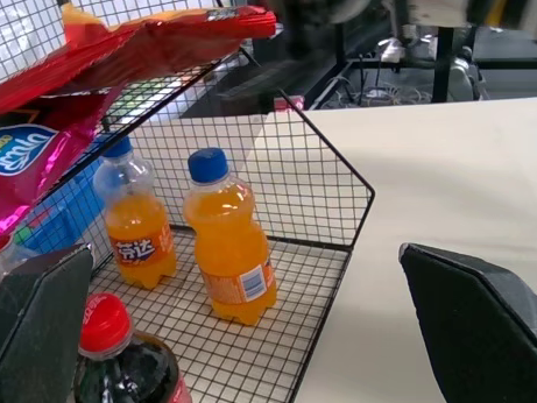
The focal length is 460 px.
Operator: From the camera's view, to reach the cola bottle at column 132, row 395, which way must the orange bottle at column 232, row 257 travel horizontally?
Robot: left
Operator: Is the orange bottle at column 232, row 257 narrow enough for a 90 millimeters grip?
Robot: yes
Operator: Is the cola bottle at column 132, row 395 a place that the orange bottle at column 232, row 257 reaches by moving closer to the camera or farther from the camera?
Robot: closer
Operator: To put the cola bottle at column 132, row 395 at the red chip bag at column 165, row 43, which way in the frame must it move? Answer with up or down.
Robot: up
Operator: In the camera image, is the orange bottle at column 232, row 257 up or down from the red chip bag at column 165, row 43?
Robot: down
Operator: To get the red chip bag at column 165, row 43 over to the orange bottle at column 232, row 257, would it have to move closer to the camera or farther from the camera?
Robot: farther
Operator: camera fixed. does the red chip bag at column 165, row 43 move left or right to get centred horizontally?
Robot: right
